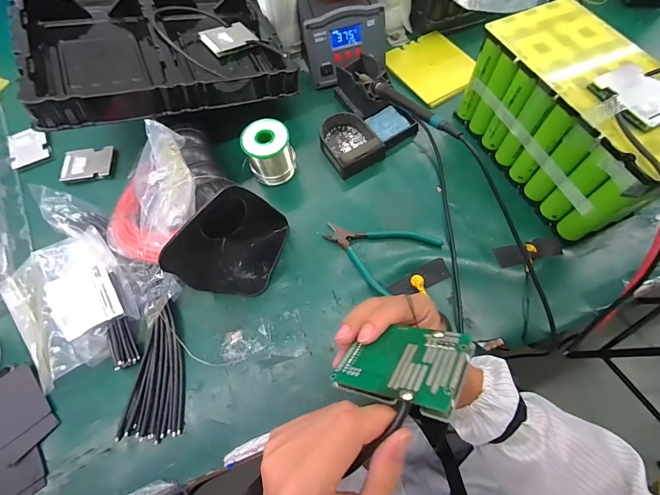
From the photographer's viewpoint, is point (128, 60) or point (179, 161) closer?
point (179, 161)

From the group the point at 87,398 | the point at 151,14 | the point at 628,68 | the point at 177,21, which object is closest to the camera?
the point at 628,68

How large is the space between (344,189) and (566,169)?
0.288 meters

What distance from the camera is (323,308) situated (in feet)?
1.428

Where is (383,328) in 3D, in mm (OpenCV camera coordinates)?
(39, 59, 244)

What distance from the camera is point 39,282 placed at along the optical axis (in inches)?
16.72

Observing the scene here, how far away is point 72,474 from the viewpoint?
0.375m

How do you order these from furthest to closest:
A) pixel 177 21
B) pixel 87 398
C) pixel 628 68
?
pixel 177 21, pixel 87 398, pixel 628 68

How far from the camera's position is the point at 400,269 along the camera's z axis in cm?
44.6

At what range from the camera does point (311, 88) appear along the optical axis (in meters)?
0.593

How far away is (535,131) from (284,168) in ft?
1.124

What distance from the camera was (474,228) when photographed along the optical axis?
0.465 m

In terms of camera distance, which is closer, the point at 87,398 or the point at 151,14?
the point at 87,398

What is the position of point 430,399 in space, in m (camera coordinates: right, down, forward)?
(0.056, 0.084, 0.185)

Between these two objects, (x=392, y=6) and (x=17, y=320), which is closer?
(x=17, y=320)

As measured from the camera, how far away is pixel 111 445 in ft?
1.256

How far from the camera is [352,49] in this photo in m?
0.557

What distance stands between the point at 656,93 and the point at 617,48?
0.100 meters

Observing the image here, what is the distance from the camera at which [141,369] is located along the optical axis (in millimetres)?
401

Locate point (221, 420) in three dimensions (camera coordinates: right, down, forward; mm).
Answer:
(-127, 201, 389)

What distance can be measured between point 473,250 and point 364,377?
11.93 inches

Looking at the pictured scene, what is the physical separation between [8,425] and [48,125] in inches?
14.16

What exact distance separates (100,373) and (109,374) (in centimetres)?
1.0
